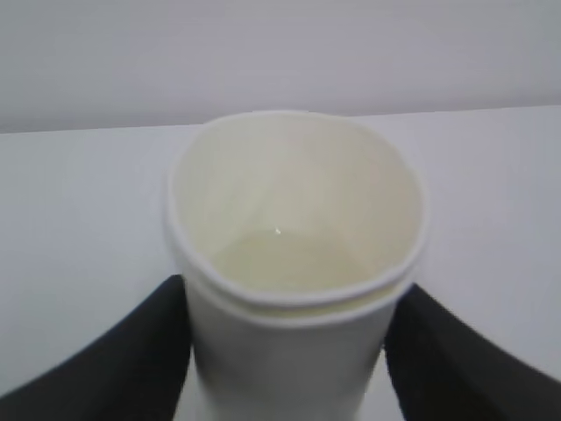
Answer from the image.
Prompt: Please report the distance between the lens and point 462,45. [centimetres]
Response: 41.6 centimetres

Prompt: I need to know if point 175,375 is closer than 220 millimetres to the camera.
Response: yes

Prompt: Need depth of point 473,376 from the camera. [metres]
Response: 0.072 metres

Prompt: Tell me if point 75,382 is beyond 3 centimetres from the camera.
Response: yes

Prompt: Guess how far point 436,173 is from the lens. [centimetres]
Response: 31.0 centimetres

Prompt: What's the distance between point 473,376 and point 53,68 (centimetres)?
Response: 35.1 centimetres

